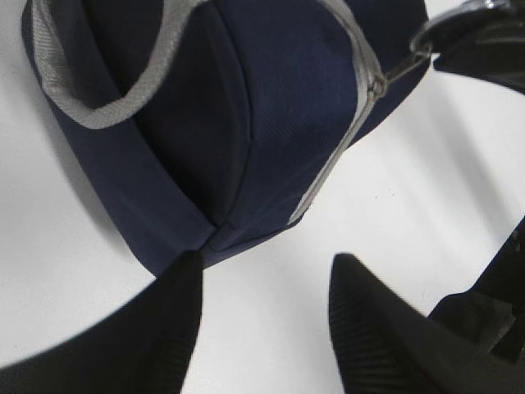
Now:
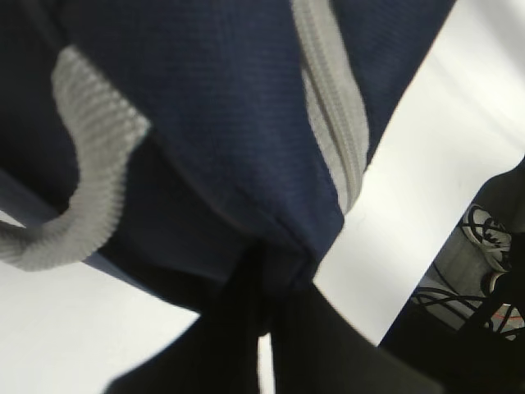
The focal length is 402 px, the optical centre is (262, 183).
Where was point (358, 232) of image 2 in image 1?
hidden
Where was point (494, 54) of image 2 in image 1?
[465, 198]
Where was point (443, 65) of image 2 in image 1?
[426, 197]
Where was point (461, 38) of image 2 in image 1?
[441, 180]
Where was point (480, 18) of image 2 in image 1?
[456, 169]
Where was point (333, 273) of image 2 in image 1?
[322, 343]
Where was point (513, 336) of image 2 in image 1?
out of view
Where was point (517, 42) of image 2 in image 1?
[483, 192]
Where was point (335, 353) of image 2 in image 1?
on the gripper
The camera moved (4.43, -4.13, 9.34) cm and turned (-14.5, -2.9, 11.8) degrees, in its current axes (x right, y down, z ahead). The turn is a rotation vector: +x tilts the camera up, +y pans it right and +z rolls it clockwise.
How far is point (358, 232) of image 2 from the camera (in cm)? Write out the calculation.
Match in image 1: hidden, so can't triangulate
Depth by eye ≈ 37.2 cm
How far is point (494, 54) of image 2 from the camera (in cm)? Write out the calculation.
Match in image 1: (465, 198)
Lens distortion: small
Without the rotation = (465, 198) rotated by (14.5, 2.9, -11.8) degrees = (487, 47)
Parallax in x = 487 - 494 = -7 px, too small to triangulate
Depth by eye ≈ 44.3 cm
